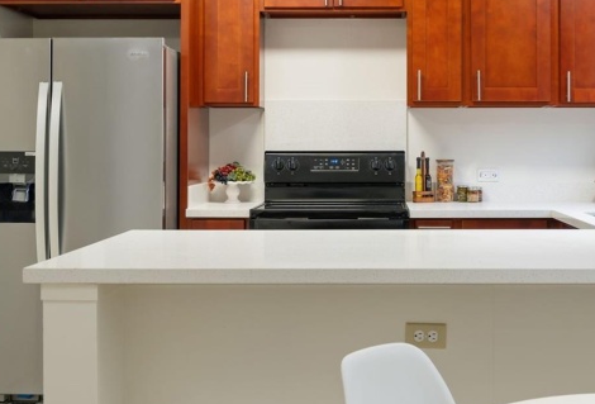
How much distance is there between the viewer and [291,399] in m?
2.64

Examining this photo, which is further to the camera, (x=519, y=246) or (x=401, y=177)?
(x=401, y=177)

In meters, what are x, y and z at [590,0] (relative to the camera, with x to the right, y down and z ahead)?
(1.50, -1.03, 4.74)

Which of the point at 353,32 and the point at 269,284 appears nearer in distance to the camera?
the point at 269,284

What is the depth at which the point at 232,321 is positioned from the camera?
8.66 feet

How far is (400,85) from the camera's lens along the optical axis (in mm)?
5186

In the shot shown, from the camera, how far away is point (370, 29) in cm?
518

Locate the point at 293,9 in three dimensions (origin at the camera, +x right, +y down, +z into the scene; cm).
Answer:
(-2, -98, 483)

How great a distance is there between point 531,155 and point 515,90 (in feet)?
1.76

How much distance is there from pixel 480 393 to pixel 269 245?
0.73 metres

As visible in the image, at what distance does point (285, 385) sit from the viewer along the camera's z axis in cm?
264

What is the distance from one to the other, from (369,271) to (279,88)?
3.02 meters

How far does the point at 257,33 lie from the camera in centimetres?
483

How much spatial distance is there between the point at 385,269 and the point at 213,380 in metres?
0.64

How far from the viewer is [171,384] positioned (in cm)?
267

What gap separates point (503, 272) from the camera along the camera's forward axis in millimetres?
2303

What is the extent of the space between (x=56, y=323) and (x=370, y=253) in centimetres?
83

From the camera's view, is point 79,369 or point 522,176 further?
point 522,176

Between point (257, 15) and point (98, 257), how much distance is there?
2520mm

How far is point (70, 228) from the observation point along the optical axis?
174 inches

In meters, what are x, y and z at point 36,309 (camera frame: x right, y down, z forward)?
(-1.19, 0.49, 4.45)
